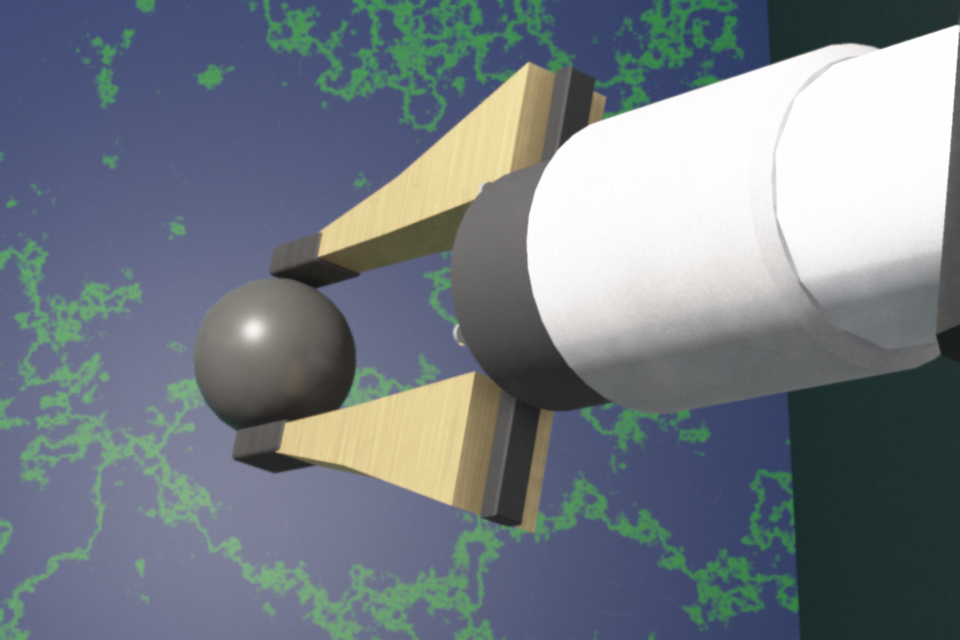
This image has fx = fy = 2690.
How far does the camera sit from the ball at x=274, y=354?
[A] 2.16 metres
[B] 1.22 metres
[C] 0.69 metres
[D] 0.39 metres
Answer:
[C] 0.69 metres
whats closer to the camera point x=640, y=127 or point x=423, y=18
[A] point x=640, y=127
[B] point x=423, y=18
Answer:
[A] point x=640, y=127
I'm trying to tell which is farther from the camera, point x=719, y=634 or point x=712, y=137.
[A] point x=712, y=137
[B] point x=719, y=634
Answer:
[B] point x=719, y=634
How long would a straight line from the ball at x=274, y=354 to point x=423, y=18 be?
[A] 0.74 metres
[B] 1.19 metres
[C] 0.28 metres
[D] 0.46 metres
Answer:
[B] 1.19 metres
